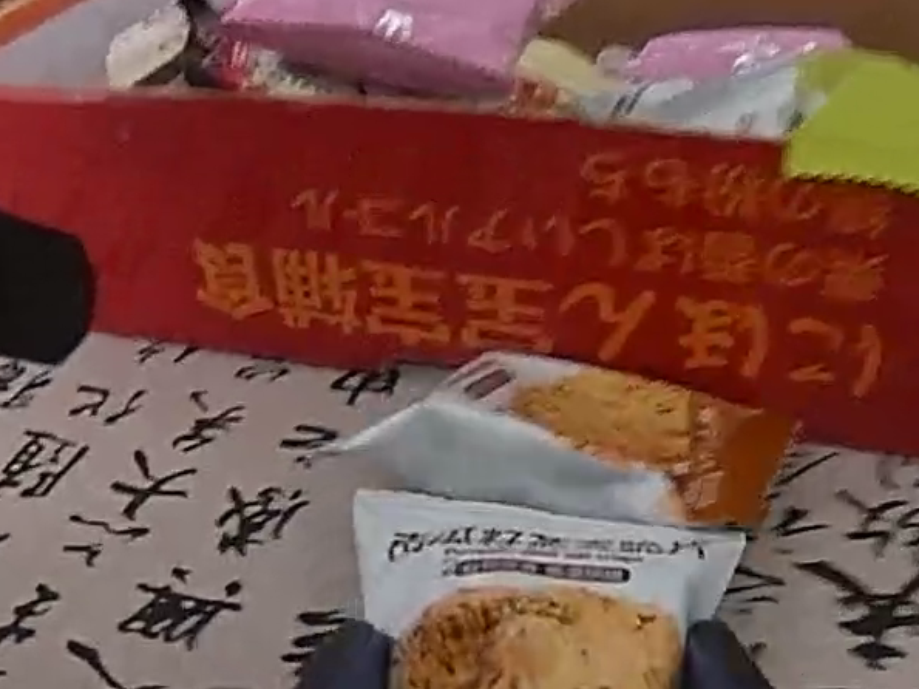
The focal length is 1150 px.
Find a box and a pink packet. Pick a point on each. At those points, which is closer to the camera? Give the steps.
Box: pixel (250, 223), depth: about 24.5 cm
Pink packet: pixel (680, 48), depth: about 34.9 cm
Depths: 24.5 < 34.9
Closer: box
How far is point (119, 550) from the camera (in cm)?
21.7
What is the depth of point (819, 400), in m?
0.234
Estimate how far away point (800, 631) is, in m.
0.199
